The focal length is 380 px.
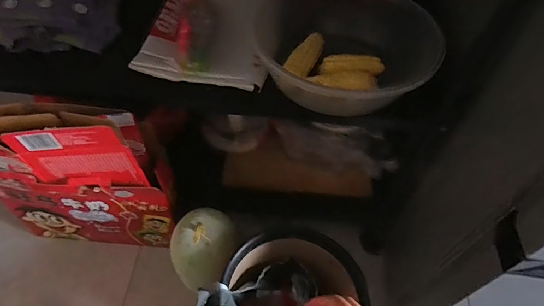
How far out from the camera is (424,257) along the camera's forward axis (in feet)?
2.500

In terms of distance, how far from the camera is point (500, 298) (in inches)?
35.88

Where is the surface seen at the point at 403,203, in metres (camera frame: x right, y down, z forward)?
(0.285, 0.111, 0.876)

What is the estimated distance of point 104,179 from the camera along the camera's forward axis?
2.251ft

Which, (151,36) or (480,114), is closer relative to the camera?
(480,114)

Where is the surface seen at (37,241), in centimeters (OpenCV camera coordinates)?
(-63.7, 24.0, 97.6)

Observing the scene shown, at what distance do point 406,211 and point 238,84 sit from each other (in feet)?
1.540

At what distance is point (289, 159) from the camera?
988mm

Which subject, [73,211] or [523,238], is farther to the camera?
[73,211]

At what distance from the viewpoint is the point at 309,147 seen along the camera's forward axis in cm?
86.2

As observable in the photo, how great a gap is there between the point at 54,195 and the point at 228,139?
454 millimetres

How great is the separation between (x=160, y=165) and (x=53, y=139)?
20.2cm

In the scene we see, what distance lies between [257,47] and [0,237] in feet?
2.925

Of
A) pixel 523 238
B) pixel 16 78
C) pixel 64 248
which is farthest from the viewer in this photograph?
pixel 64 248

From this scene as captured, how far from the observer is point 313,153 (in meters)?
0.871

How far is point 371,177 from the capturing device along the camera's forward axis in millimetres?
948

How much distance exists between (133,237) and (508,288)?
86.9cm

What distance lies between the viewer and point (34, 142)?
594mm

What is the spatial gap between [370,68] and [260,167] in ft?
1.316

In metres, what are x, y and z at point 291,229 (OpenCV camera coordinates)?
(0.047, 0.200, 1.008)

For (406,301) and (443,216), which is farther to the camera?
(406,301)

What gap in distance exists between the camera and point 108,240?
3.089 feet

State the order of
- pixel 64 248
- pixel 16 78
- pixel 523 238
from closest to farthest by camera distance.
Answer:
pixel 523 238 < pixel 16 78 < pixel 64 248
